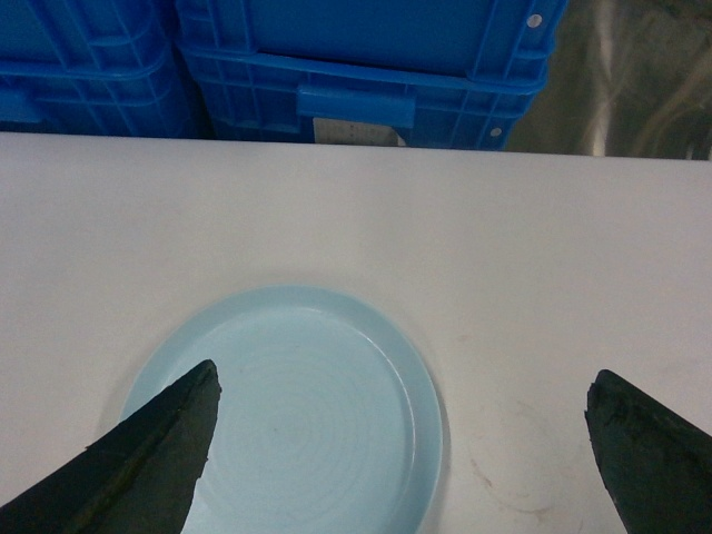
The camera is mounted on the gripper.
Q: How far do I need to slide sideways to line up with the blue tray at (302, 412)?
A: Left by 4.7 centimeters
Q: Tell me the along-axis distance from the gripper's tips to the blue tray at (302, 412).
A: 11.6 centimeters
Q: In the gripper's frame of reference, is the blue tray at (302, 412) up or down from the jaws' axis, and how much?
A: Down by 13.7 centimeters
